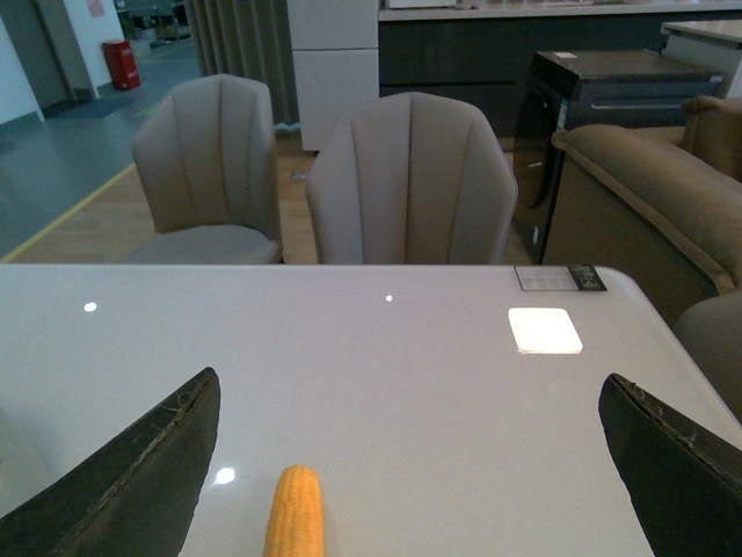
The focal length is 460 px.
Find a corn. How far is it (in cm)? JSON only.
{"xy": [296, 515], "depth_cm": 36.8}
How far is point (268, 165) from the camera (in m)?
1.347
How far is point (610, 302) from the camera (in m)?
0.712
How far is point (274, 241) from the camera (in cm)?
147.1
